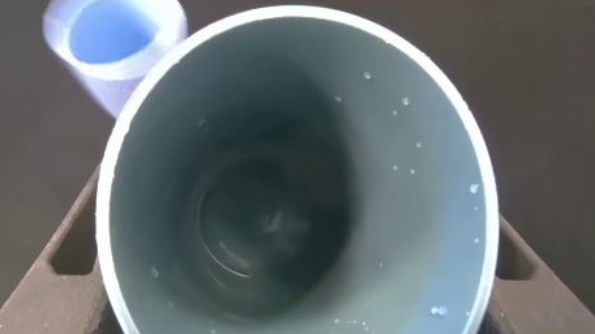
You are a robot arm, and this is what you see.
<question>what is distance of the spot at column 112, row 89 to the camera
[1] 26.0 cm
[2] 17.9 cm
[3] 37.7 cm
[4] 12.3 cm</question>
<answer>1</answer>
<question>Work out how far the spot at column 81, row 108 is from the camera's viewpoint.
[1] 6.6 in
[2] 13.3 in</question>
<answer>2</answer>
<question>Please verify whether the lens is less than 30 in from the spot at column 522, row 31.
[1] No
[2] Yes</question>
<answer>2</answer>
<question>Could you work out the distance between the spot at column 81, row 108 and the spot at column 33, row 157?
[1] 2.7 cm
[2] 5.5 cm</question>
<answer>2</answer>
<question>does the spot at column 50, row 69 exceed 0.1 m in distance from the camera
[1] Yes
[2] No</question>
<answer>1</answer>
